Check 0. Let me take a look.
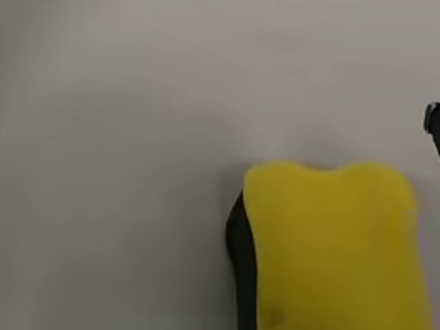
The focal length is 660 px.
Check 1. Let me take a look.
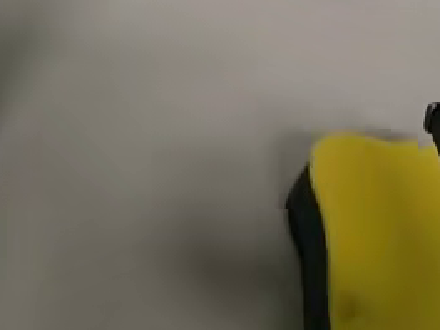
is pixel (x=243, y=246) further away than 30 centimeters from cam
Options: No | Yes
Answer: No
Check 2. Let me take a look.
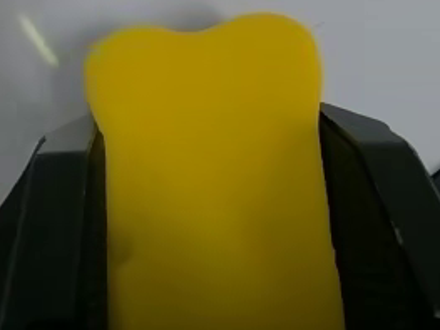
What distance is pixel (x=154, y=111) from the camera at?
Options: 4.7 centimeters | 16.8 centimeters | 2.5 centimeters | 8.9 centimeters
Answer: 8.9 centimeters
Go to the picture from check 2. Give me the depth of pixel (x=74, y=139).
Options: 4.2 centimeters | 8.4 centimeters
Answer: 8.4 centimeters
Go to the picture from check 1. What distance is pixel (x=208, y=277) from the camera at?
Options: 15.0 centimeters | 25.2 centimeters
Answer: 15.0 centimeters
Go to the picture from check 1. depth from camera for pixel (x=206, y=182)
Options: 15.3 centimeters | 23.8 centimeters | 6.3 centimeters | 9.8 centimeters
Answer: 15.3 centimeters
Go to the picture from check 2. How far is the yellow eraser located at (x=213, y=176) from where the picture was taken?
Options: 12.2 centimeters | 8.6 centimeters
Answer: 8.6 centimeters
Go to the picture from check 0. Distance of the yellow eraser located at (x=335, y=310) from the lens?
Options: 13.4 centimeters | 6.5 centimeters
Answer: 13.4 centimeters
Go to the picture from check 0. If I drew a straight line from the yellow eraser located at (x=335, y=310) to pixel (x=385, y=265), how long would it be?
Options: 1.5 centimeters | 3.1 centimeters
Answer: 1.5 centimeters
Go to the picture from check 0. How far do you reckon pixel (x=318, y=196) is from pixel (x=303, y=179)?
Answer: 0.5 centimeters.
